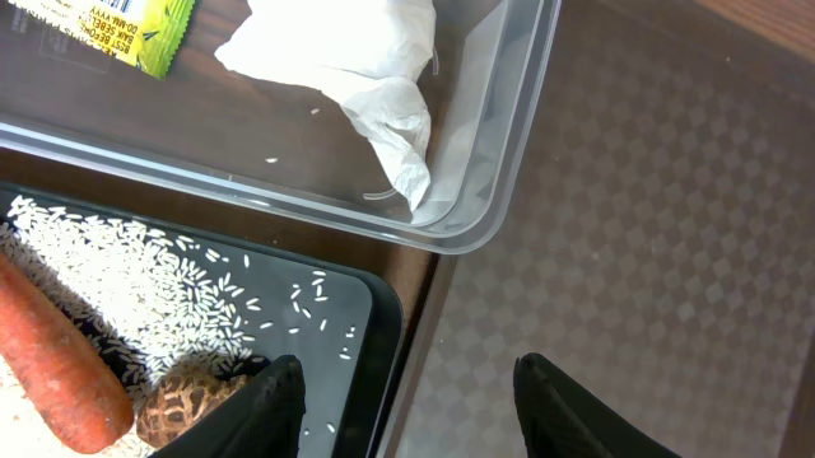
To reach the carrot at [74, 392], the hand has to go left.
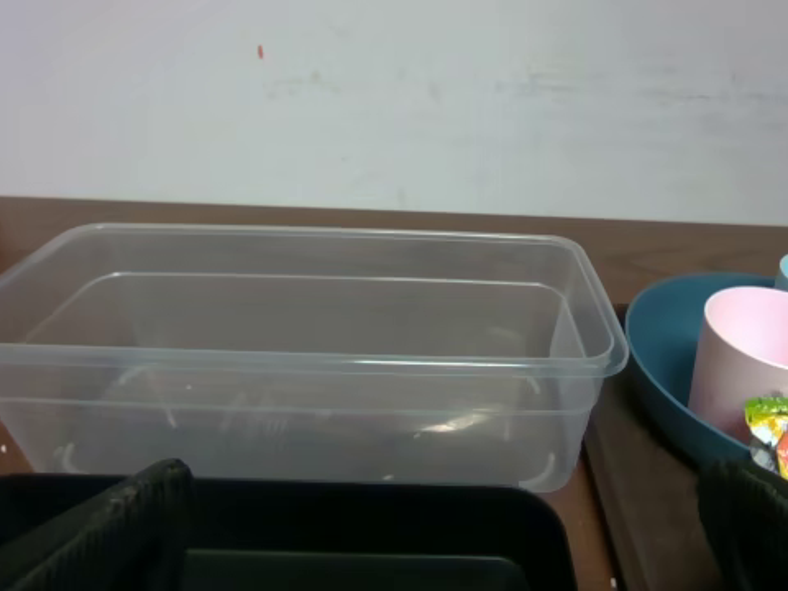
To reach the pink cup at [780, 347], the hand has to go right.
